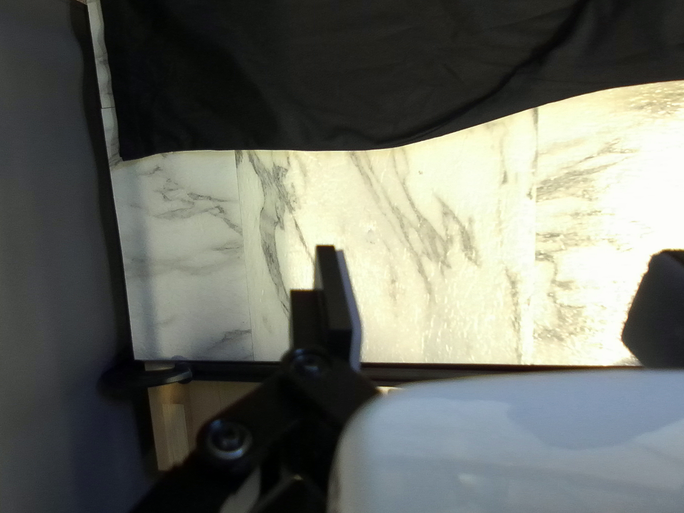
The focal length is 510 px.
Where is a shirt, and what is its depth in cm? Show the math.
Position in the image: (384, 67)
Opposite edges: (112, 80), (678, 80)
Size in the image = 678 − 112 = 566 px
Actual size ≈ 55.9 cm
Depth = focal length × actual size ÷ size in the image = 510 × 55.9 ÷ 566 = 50.4 cm
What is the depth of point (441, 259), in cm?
54.2
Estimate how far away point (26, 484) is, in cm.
51.2
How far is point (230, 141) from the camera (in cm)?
56.3
